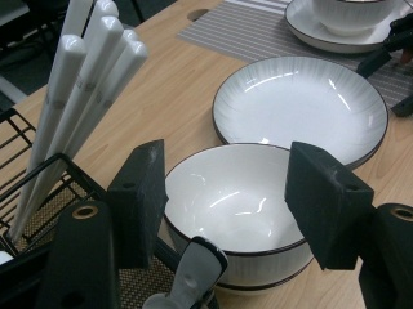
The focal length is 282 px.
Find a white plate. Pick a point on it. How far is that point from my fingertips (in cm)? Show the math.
Where the fingertips would meet: pixel (225, 173), depth ~ 11.4 cm
White plate: pixel (301, 102), depth ~ 34.2 cm
Ahead = object depth - fingertip depth = 34.2 - 11.4 = 22.8 cm
Right of the fingertips ~ 11.2 cm
Down from the fingertips ~ -7.2 cm
Distance = sqrt(ahead**2 + right**2 + down**2) = sqrt(22.8**2 + 11.2**2 + (-7.2)**2) = 26.4 cm
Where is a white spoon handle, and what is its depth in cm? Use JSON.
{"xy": [196, 271], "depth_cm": 11.0}
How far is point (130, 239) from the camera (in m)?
0.076
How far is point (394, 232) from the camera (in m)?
0.063
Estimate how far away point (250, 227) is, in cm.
23.4
